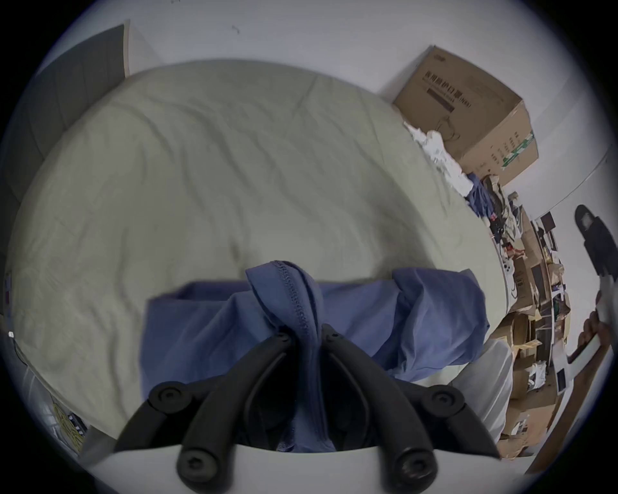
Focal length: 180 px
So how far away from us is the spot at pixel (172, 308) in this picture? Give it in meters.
0.127 m
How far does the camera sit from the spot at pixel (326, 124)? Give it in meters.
0.347 m
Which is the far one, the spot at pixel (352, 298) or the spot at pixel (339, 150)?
the spot at pixel (339, 150)
